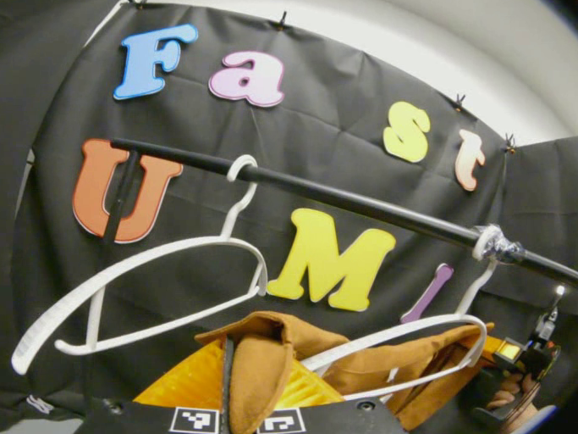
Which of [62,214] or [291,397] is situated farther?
[62,214]

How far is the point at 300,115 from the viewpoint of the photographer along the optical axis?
0.680 metres

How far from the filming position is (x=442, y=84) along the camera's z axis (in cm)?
88.7

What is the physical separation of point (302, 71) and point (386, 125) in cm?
30.1

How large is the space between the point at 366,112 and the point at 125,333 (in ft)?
3.152

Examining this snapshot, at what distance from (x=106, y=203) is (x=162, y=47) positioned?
541 mm

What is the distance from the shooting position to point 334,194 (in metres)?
0.213

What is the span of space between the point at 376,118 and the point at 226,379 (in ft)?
2.650

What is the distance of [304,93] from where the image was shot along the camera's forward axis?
685 mm

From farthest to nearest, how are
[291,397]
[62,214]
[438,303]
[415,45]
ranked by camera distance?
[415,45], [438,303], [62,214], [291,397]

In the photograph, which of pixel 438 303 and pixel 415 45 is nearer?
pixel 438 303

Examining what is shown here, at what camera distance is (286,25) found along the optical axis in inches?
27.07

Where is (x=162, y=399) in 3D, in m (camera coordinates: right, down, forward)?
(-0.041, 0.074, 0.068)

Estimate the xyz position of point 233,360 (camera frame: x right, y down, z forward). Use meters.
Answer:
(-0.022, 0.071, 0.102)

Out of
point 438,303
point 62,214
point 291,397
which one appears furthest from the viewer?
point 438,303

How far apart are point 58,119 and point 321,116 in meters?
0.746

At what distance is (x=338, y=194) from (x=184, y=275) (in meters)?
0.503

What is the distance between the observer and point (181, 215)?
60.1 centimetres

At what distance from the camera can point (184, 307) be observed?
0.591m

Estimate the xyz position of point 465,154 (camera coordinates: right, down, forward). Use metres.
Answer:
(0.627, -0.241, 0.786)

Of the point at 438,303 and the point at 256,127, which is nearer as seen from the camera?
the point at 256,127

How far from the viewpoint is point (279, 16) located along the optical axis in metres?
0.703

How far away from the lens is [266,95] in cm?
65.4
